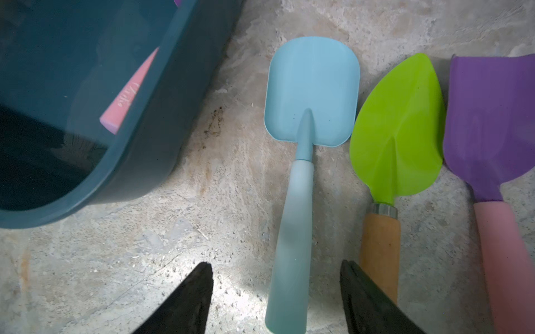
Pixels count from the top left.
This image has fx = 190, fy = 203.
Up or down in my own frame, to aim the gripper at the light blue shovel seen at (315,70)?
Up.
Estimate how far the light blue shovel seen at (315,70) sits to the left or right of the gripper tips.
1.4 inches right.
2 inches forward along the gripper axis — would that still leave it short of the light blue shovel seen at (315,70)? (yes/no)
Yes.
